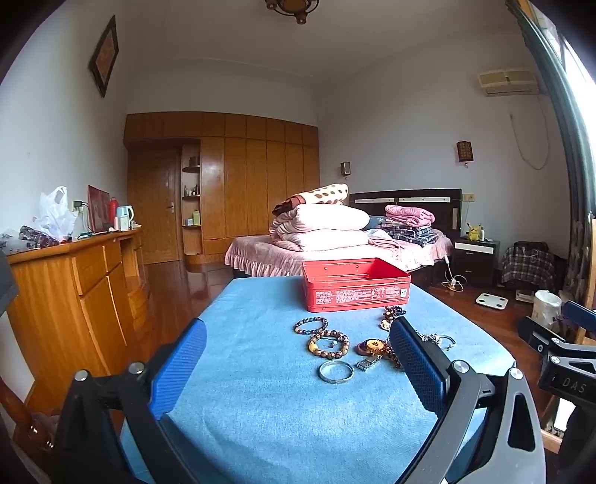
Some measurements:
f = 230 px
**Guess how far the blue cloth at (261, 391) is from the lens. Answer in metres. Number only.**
0.25

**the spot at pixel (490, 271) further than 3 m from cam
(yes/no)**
no

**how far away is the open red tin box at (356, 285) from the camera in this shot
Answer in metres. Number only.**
0.48

